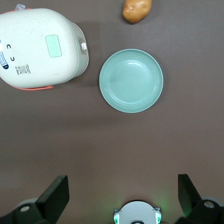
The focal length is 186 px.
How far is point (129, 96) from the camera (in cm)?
60.3
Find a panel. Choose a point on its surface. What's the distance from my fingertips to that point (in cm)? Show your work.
Where the fingertips would meet: at (125, 172), depth ≈ 15.5 cm
Panel: at (52, 45), depth ≈ 38.7 cm
Ahead = object depth − fingertip depth = 38.7 − 15.5 = 23.2 cm
Right of the fingertips ≈ -16.6 cm
Down from the fingertips ≈ -18.7 cm
Distance = √(ahead² + right² + down²) = √(23.2² + (-16.6)² + (-18.7)²) = 34.1 cm
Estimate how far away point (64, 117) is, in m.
0.625
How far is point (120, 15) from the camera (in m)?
0.544
